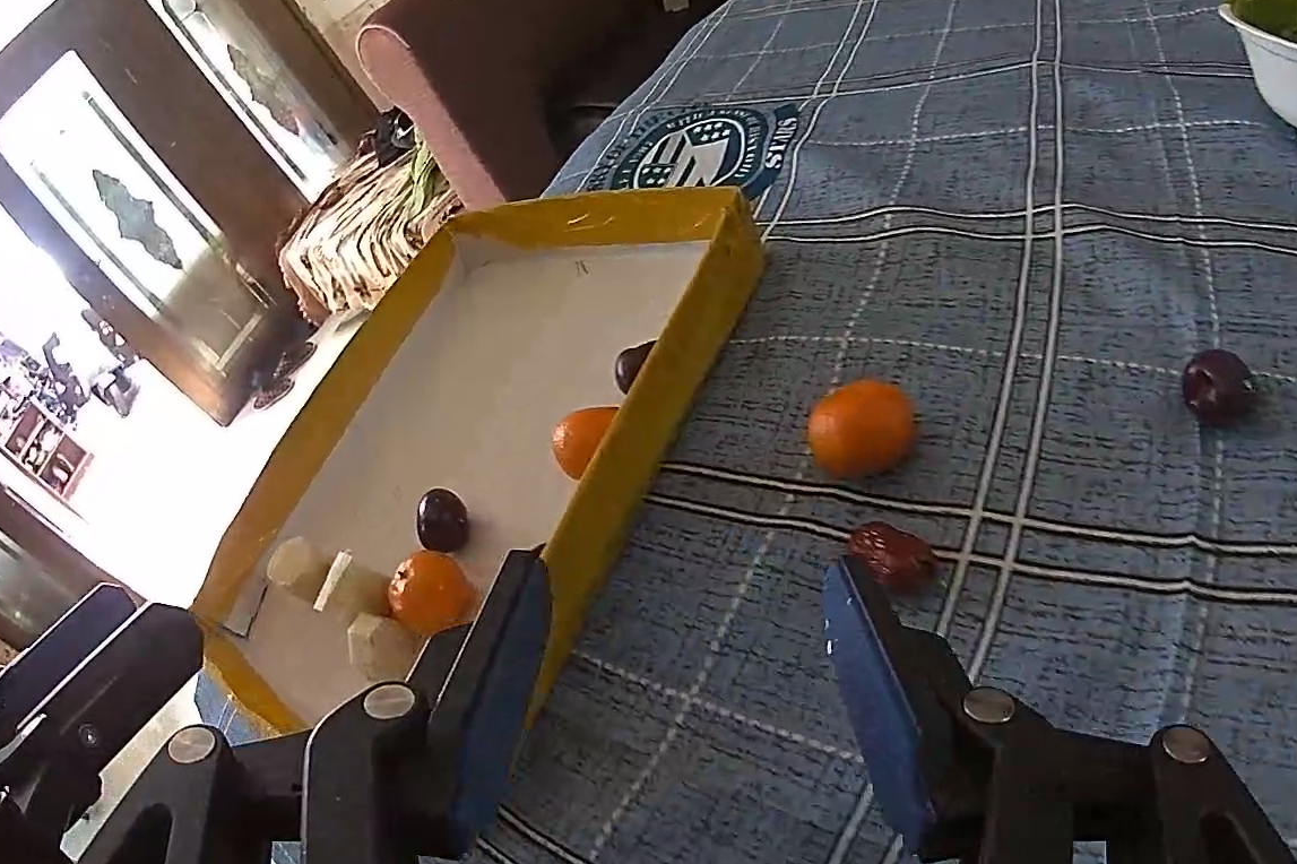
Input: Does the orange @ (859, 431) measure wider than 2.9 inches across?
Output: no
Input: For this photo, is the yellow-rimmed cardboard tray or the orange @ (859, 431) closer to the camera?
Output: the orange
